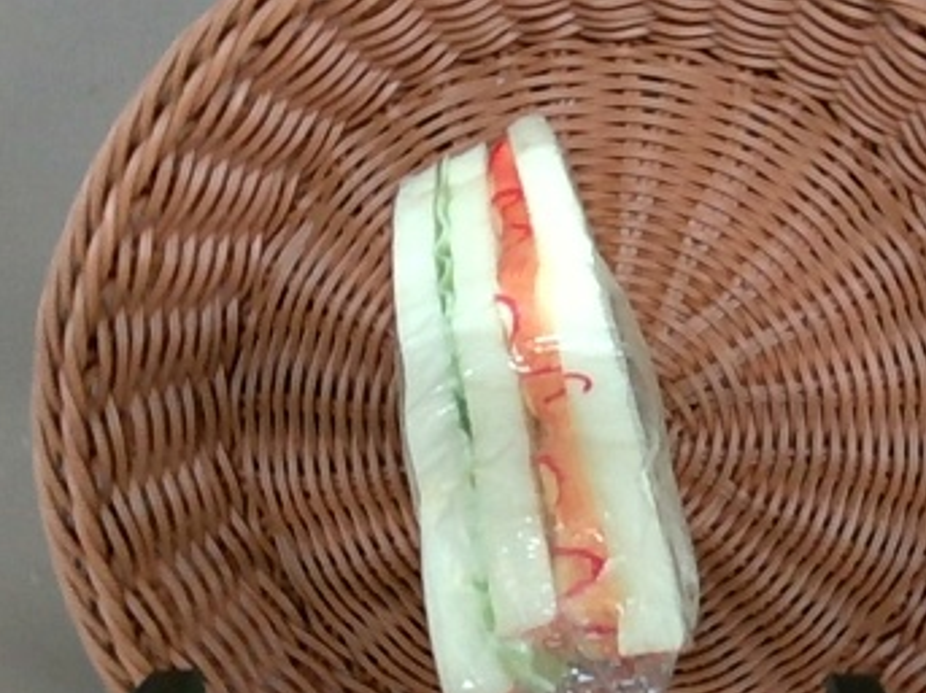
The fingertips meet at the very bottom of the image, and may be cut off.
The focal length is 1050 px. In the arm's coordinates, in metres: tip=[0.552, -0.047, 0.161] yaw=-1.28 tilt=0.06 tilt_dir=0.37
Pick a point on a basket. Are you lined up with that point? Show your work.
Basket: pixel (919, 238)
Spot straight below the gripper: (536, 618)
Gap right in the picture ≈ 0.105 m
Gap up in the picture ≈ 0.070 m
Picture right, in the arm's axes = (cos(yaw), sin(yaw)) = (cos(-1.28), sin(-1.28)) = (0.287, -0.958)
Picture up, in the arm's axes = (-sin(yaw), cos(yaw)) = (0.958, 0.287)
Move = gap right · picture right + gap up · picture up = 0.105 · (0.287, -0.958) + 0.070 · (0.958, 0.287) = (0.097, -0.081) m
Goal = tip + move = (0.552, -0.047) + (0.097, -0.081) = (0.649, -0.128) m
Length of the move = √(0.097² + (-0.081)²) = 0.126 m
Lined up (within 0.02 m)? 0.126 ≥ 0.02, so no
